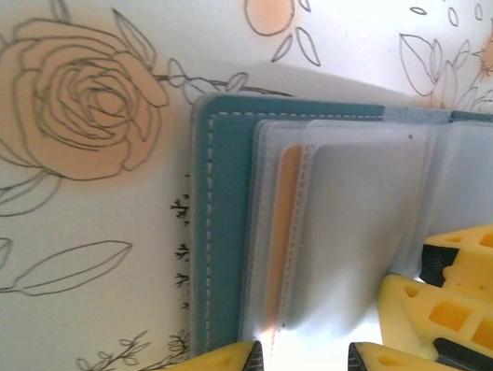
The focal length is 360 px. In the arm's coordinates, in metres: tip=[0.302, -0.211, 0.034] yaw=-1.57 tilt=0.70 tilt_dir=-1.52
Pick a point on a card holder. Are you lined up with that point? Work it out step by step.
Card holder: at (223, 216)
Going straight down, the gripper lands at: (278, 334)
Offset right in the picture ≈ -0.013 m
Offset up in the picture ≈ 0.040 m
Picture right, in the arm's axes = (cos(yaw), sin(yaw)) = (cos(-1.57), sin(-1.57)) = (0.001, -1.000)
Picture up, in the arm's axes = (-sin(yaw), cos(yaw)) = (1.000, 0.001)
Move = offset right · picture right + offset up · picture up = -0.013 · (0.001, -1.000) + 0.040 · (1.000, 0.001) = (0.040, 0.013) m
Goal = tip + move = (0.302, -0.211) + (0.040, 0.013) = (0.342, -0.198) m
Distance to move = √(0.040² + 0.013²) = 0.042 m
Lined up (within 0.02 m)? 0.042 ≥ 0.02, so no
